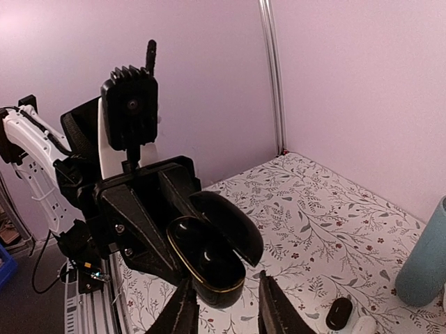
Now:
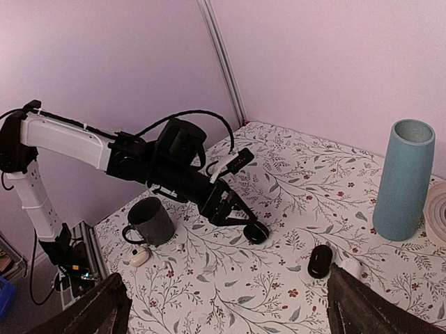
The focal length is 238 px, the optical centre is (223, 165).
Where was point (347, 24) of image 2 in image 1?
[411, 79]
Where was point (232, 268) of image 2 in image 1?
[251, 303]
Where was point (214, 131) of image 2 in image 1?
[252, 153]
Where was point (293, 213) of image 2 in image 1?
[320, 258]
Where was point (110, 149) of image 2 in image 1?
moved
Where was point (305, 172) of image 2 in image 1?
[338, 218]
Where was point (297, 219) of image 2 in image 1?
[323, 266]
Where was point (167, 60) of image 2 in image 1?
[221, 73]
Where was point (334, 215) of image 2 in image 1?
[360, 269]
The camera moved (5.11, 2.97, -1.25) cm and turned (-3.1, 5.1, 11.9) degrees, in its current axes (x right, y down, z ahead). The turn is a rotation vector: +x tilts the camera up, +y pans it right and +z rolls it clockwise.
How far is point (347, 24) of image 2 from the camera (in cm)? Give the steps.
Same point in image 1: (411, 79)
Lens distortion: too large to triangulate
Depth by eye ≈ 42.2 cm
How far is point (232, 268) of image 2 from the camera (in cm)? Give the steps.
Same point in image 1: (251, 303)
Lens distortion: too large to triangulate
Depth by eye ≈ 43.4 cm
